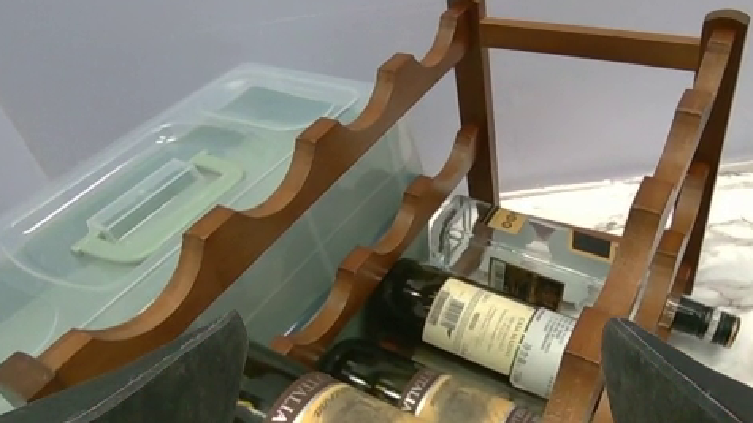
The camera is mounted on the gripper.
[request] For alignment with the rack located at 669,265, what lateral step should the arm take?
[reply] Right 15.8 cm
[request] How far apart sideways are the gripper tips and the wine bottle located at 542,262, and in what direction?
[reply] Right 8.9 cm
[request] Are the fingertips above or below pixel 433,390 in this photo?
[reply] Above
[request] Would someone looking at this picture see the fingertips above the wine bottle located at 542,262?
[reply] No
